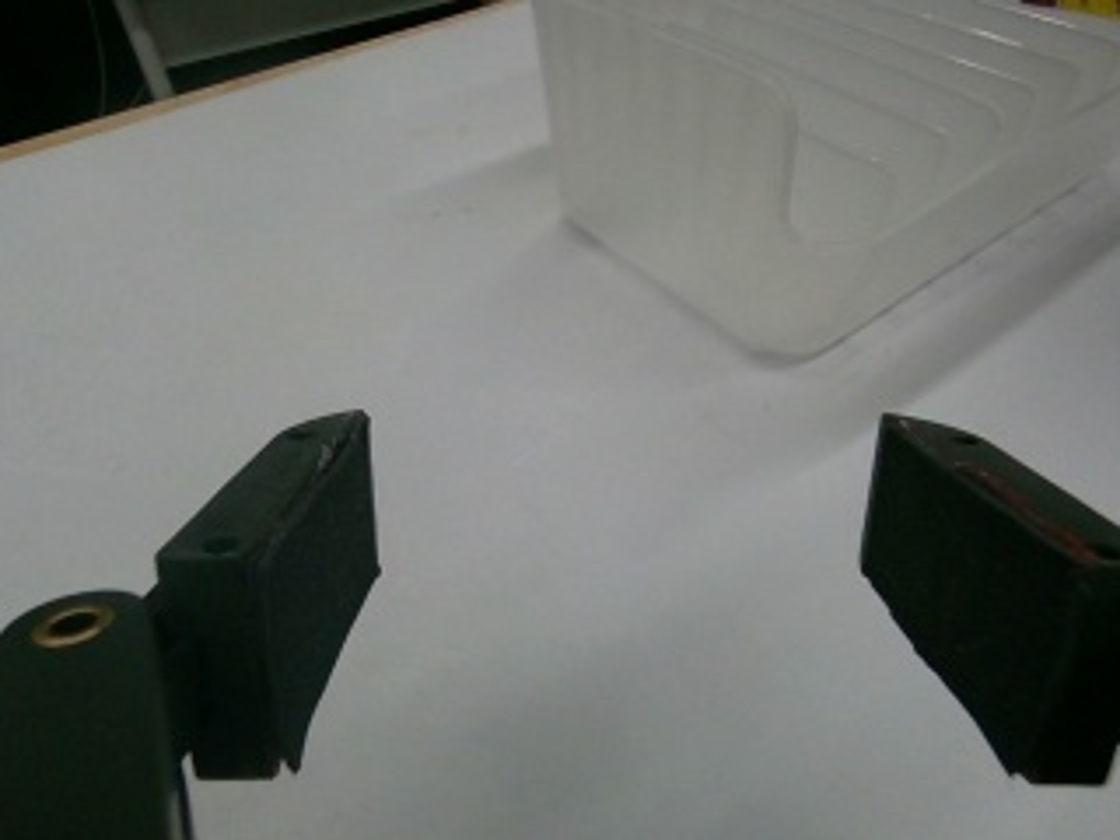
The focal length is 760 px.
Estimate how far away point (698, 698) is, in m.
0.18
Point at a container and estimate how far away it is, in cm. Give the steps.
Pixel: (876, 127)
Endpoints: (561, 178), (1086, 178)
Apparent size = 1086 − 561 = 525 px
Real size ≈ 21.1 cm
Distance from the camera = focal length × real size ÷ apparent size = 760 × 21.1 ÷ 525 = 30.5 cm
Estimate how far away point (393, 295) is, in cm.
28.3
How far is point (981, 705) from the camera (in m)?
0.08
